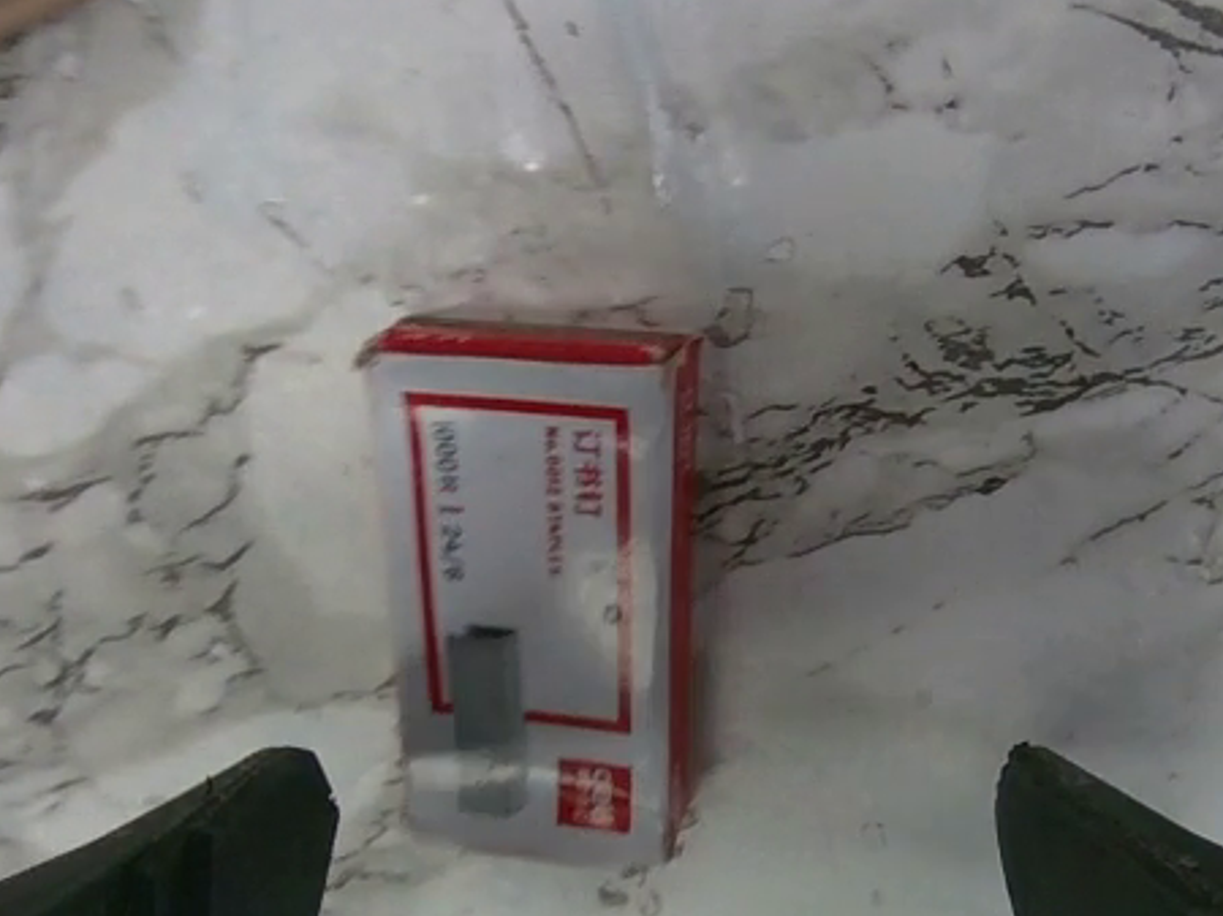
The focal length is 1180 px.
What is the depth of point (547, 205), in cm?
14.0
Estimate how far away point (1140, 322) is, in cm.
13.4
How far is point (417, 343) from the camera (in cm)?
13.6
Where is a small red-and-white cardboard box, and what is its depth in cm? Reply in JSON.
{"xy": [536, 419], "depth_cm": 13.6}
